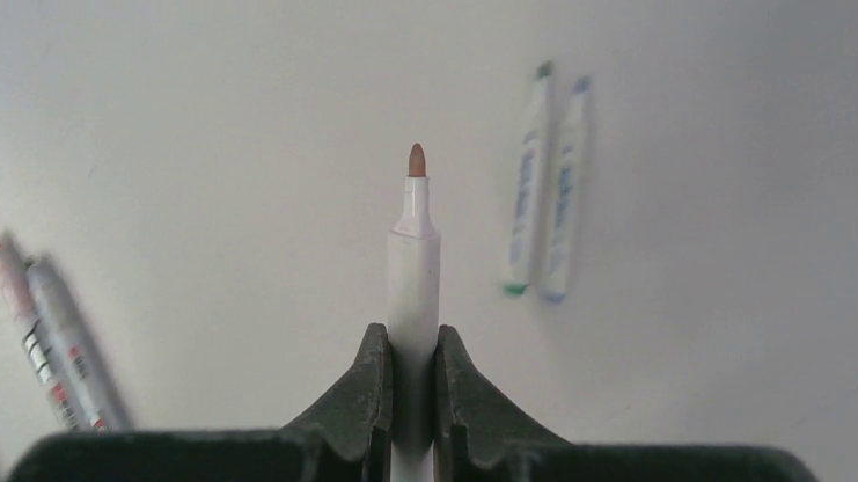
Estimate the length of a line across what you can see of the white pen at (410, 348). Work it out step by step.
Real size ≈ 1.0 cm
Opposite edges: (393, 348), (434, 348)
Size in pixels = 434 - 393 = 41 px
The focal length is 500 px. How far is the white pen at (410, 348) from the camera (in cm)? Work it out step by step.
Depth = focal length · real size / size in pixels = 500 · 1.0 / 41 = 12.2 cm
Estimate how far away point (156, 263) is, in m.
0.222
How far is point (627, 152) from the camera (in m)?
0.257
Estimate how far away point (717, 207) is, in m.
0.279
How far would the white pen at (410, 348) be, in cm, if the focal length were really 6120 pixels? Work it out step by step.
Depth = focal length · real size / size in pixels = 6120 · 1.0 / 41 = 149.3 cm
